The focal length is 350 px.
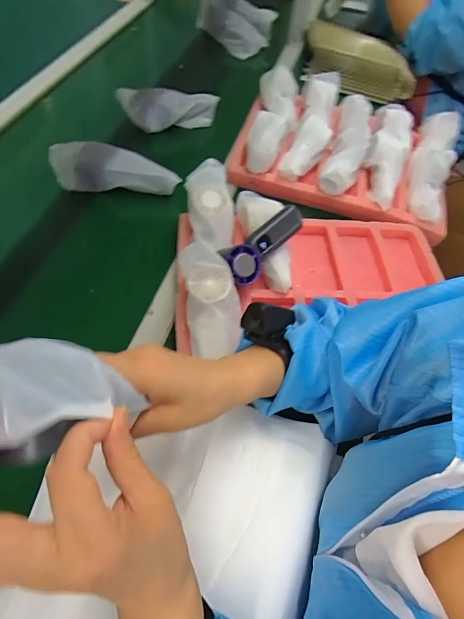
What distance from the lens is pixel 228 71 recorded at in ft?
3.451

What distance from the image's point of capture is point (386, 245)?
647 mm

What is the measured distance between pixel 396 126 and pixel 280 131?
0.278 meters

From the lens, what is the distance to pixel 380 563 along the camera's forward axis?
0.207m

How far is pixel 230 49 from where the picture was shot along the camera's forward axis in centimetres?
104.0

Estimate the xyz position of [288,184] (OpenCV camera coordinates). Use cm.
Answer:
(10.7, -21.7, 70.5)

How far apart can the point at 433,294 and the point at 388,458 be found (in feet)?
0.455

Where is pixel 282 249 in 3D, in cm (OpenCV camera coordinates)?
(7.6, -7.9, 54.4)

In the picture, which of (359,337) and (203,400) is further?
(359,337)

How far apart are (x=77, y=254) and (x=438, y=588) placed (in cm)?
64.8

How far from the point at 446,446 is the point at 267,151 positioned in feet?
1.896

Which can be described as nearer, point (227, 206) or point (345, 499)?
point (345, 499)

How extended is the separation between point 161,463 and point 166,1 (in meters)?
1.197

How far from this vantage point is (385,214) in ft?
2.205

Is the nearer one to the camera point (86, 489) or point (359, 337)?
point (86, 489)

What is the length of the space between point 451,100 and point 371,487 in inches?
49.84

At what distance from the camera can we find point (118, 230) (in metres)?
0.667

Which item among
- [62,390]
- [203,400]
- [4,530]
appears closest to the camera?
[4,530]

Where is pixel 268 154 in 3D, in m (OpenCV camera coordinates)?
(0.065, -0.250, 0.664)

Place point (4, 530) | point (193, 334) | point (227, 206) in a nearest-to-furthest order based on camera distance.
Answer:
1. point (4, 530)
2. point (193, 334)
3. point (227, 206)

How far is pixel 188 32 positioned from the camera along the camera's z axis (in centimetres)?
119.7

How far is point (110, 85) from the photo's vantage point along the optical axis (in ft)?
2.851

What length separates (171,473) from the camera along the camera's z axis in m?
0.350
